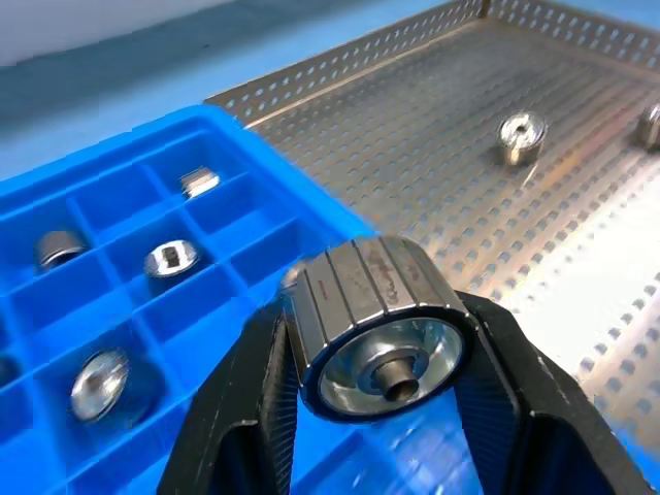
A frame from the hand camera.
How far off is the surface at (450, 329) from whoever took this picture? Answer: 8.2 centimeters
How far does the camera sit from the surface at (116, 221)? Answer: 28.0 centimeters
How far is the surface at (417, 250) from where the picture was taken? Answer: 9.4 centimeters
what is distance of the surface at (89, 436) to the camera Answer: 18.7 centimeters
How much distance separates the camera from the surface at (330, 319)? Answer: 8.0 centimeters
